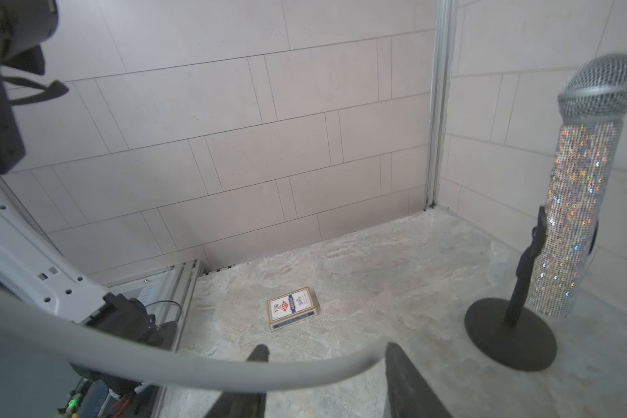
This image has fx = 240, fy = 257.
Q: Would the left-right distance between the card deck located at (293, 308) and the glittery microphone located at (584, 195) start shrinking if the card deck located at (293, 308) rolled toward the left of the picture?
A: No.
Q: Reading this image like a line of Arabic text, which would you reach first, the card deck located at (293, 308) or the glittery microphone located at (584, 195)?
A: The glittery microphone.
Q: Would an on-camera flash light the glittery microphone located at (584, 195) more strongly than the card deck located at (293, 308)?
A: Yes.
